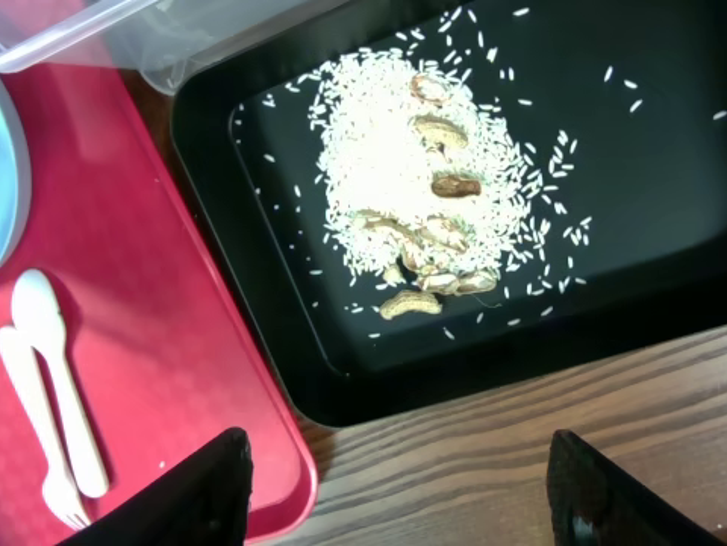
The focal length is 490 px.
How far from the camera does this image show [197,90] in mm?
231

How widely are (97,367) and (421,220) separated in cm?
22.8

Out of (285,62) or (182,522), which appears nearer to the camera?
(182,522)

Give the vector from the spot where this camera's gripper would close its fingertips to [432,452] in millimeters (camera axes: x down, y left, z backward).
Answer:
(75, -36, -203)

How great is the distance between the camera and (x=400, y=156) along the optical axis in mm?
245

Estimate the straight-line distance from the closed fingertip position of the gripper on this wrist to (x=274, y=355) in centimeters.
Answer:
16.6

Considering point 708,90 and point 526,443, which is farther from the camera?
point 526,443

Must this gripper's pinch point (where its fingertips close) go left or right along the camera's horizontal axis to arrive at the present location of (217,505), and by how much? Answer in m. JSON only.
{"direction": "left", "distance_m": 0.030}

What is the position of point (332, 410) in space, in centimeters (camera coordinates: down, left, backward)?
(7.5, 1.6, -27.0)

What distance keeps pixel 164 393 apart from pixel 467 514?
205 millimetres

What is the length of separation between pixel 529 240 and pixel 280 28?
16.2cm

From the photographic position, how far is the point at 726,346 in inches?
9.75

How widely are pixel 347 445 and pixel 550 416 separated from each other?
12.4 centimetres

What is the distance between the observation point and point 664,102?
22.0cm

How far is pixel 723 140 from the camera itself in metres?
0.22

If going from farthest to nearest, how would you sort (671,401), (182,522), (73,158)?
(73,158)
(671,401)
(182,522)

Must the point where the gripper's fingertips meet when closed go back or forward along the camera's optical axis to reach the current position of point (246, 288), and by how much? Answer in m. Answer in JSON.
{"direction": "forward", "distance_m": 0.153}

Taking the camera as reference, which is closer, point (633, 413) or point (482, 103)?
point (482, 103)

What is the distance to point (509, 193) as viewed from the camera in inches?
9.60

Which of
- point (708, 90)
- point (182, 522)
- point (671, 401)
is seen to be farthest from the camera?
point (671, 401)

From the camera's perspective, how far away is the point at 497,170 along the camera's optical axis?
0.793 ft

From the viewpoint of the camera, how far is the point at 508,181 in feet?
0.80

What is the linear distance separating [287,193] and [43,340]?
0.18 meters

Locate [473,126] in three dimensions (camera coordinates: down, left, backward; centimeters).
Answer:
(-7.2, -5.4, -23.8)

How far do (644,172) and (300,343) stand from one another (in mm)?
199

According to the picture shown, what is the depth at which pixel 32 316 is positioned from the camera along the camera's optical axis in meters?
0.31

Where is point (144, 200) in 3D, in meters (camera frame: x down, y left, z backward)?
(-0.041, 0.122, -0.285)
